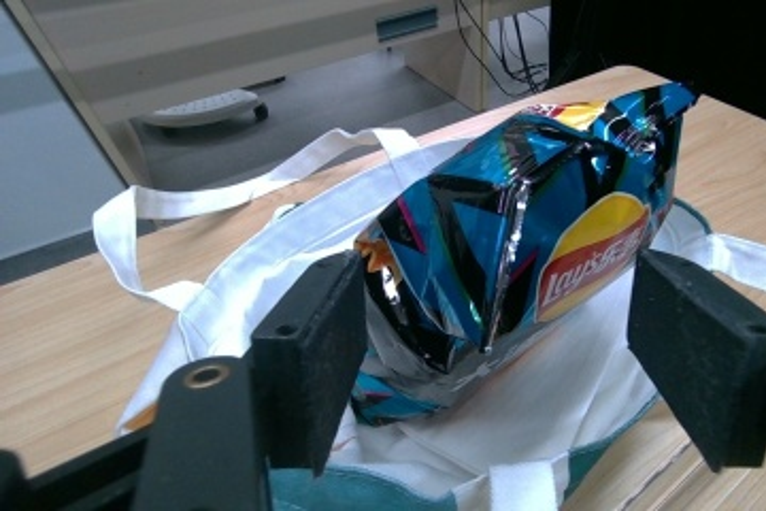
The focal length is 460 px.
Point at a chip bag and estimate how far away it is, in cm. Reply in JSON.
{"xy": [509, 235], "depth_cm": 13.5}
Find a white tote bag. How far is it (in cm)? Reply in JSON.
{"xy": [496, 471], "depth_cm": 16.3}
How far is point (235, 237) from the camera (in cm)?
40.8
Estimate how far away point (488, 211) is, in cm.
13.8
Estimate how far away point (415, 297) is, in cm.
16.6
